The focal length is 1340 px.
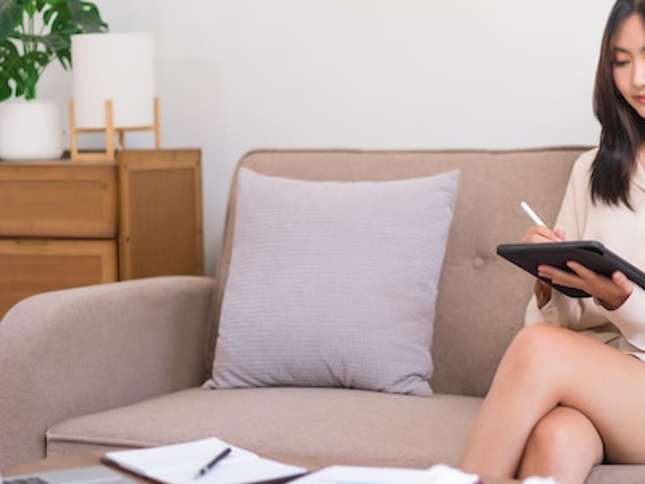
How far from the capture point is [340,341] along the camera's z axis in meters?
2.62

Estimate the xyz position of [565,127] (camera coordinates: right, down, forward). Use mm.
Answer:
(557, -262, 3061)

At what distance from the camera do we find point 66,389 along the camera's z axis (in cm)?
252

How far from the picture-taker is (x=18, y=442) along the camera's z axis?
2477 millimetres

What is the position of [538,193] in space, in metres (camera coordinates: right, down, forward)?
(0.43, -0.10, 2.69)

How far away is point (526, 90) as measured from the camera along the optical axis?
309 centimetres

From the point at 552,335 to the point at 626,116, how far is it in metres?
0.54

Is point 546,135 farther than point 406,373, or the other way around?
point 546,135

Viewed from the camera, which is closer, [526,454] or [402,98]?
[526,454]

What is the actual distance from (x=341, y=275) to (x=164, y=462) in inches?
37.3

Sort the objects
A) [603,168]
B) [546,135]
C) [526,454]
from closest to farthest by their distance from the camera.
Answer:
[526,454] → [603,168] → [546,135]

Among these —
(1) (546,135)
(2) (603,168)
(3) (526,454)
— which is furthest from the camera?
(1) (546,135)

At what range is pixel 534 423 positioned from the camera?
2032mm

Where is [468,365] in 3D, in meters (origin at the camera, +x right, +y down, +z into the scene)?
(0.29, 0.25, 2.69)

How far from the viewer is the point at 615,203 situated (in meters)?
2.37

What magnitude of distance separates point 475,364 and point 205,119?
3.95 ft

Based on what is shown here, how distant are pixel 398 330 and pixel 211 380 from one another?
1.37 ft

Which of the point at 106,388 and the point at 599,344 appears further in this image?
the point at 106,388

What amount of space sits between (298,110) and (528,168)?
2.83 ft

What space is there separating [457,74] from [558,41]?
0.27 metres

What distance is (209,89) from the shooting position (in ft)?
11.6

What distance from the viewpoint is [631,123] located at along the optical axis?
2.41m

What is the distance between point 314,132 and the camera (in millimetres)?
3396
